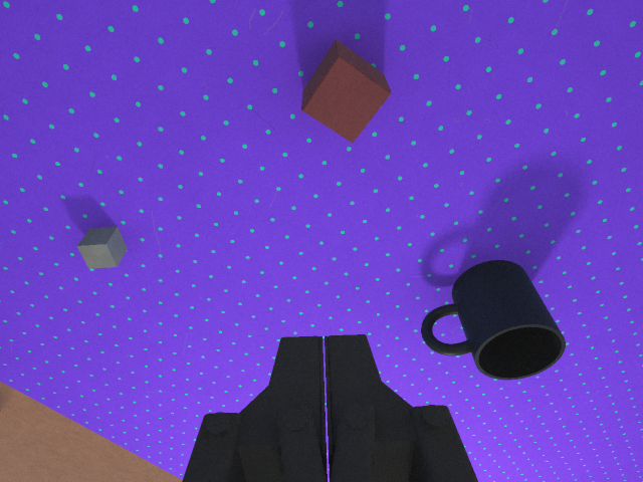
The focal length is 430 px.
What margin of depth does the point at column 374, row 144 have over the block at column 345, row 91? about 2.4 inches
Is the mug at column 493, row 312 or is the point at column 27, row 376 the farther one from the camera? the point at column 27, row 376
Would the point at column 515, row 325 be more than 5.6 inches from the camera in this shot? yes
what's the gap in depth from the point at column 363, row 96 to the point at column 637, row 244 about 4.7 inches
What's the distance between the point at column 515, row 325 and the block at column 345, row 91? about 8.5 inches
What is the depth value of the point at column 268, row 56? about 10.9 inches
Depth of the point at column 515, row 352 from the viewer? about 14.9 inches
